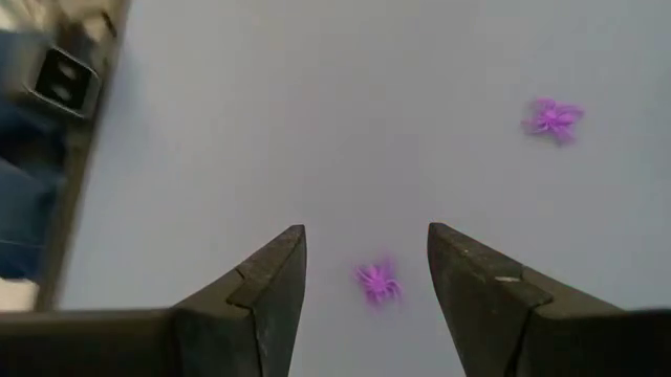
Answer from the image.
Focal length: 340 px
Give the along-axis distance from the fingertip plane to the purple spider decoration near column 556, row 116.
4.1 in.
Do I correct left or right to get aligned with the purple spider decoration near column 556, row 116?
right
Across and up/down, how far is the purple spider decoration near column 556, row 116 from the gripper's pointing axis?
4.7 in to the right, 1.0 in up.
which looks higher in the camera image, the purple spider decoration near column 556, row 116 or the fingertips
The purple spider decoration near column 556, row 116.
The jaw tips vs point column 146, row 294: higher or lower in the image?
Higher.
